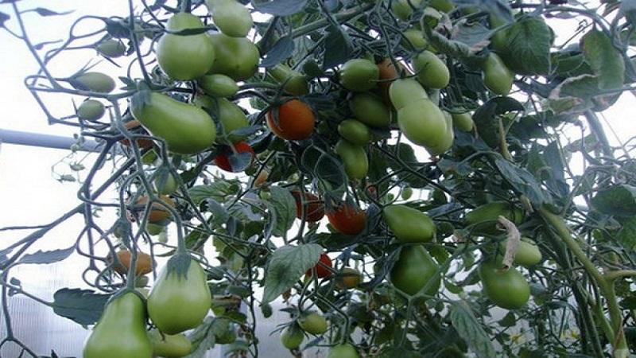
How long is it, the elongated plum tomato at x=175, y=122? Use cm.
7.8 cm
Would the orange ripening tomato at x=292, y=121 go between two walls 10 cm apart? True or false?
true
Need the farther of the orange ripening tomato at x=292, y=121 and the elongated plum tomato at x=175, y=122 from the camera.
the orange ripening tomato
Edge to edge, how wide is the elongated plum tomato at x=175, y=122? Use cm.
3.7 cm
